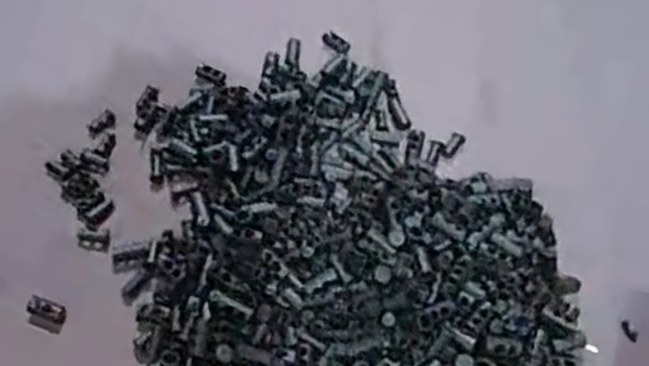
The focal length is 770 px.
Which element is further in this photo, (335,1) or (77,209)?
(335,1)

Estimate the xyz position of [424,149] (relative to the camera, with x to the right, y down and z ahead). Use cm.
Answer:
(5.9, -2.0, 45.9)

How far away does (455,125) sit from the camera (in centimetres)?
46.8

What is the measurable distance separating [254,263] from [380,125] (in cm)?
12.2

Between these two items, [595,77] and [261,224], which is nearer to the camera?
[261,224]

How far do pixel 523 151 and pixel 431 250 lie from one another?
10.6 cm

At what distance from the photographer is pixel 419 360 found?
0.372 m

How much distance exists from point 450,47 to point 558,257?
155 mm

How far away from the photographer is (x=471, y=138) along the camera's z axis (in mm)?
466

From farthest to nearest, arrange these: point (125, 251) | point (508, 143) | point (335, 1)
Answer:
point (335, 1) > point (508, 143) > point (125, 251)

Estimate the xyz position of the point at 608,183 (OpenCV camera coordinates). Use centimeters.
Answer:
(16.6, 0.0, 45.8)

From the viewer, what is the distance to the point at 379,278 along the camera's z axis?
0.392m

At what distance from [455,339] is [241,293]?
108 mm

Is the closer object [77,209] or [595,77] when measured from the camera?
[77,209]

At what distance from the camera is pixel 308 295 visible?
39.3 cm

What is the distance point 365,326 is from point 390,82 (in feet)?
0.541

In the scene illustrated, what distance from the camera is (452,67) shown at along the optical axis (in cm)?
49.1

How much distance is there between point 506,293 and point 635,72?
0.645 feet

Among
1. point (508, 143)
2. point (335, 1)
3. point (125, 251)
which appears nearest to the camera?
point (125, 251)

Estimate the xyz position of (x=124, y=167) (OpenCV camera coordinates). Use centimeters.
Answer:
(-11.5, -0.9, 43.9)

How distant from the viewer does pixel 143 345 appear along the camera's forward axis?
38.5cm

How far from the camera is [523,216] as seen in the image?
0.428 metres

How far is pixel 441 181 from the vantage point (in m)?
0.442
